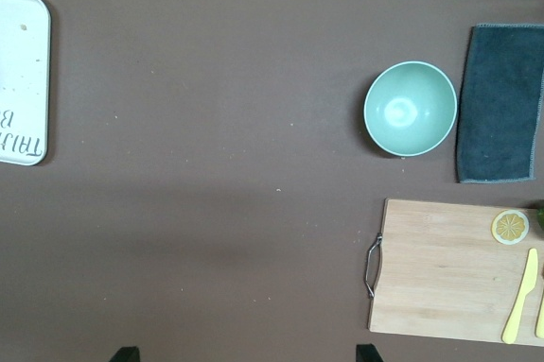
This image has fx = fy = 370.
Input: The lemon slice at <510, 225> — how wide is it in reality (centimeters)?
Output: Looks like 5.9 cm.
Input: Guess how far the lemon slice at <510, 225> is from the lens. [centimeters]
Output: Close to 58.8 cm.
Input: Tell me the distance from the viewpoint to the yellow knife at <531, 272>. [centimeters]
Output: The depth is 60.3 cm.
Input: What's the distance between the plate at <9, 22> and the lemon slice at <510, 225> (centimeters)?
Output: The distance is about 86.7 cm.
